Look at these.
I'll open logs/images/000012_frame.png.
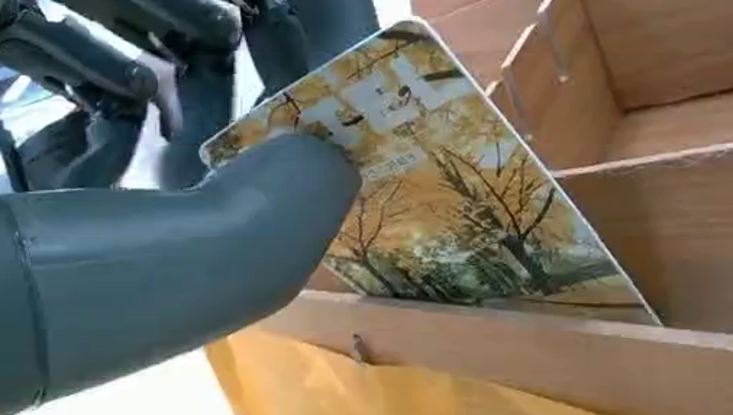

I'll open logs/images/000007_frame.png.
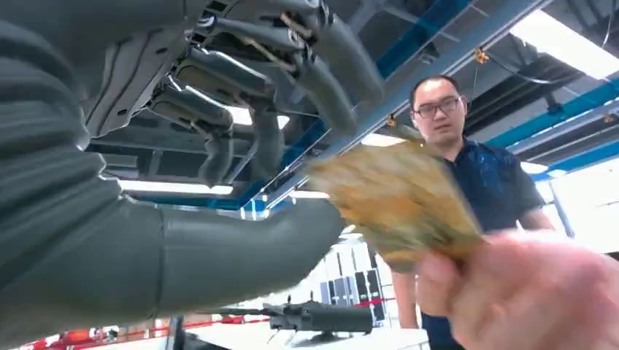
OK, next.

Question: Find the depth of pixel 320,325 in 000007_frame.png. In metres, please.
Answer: Close to 0.528m.

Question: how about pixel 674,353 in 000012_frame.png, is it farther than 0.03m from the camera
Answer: Yes.

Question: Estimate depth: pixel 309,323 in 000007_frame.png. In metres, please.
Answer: Its depth is about 0.520m.

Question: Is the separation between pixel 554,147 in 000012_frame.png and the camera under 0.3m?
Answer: Yes.

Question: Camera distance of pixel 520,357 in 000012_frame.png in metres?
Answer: Pixel 520,357 in 000012_frame.png sits about 0.107m away.

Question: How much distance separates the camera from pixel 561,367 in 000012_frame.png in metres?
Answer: About 0.101m.

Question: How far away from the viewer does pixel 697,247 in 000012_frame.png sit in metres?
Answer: It's 0.113m away.

